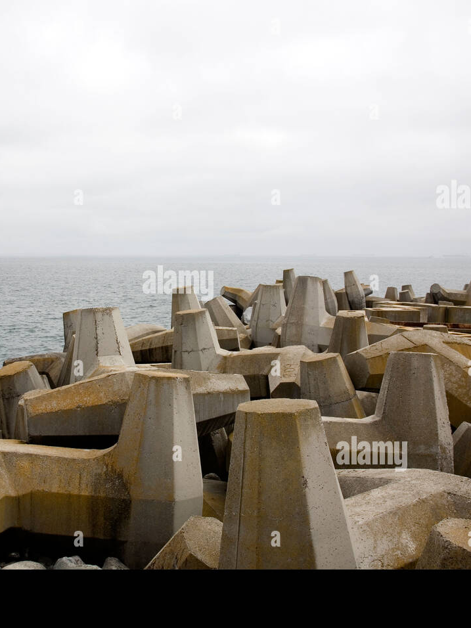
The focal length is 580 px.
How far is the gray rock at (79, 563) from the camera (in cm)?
374.8
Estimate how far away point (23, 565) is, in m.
3.709
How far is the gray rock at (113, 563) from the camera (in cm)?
403.1
